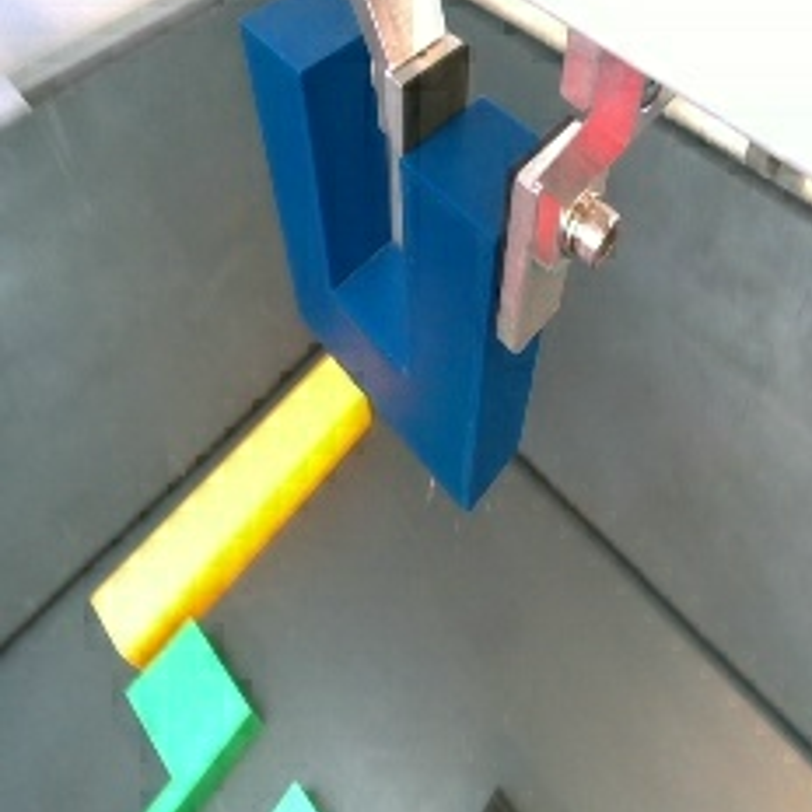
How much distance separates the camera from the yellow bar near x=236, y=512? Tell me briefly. I'd say 361 millimeters.
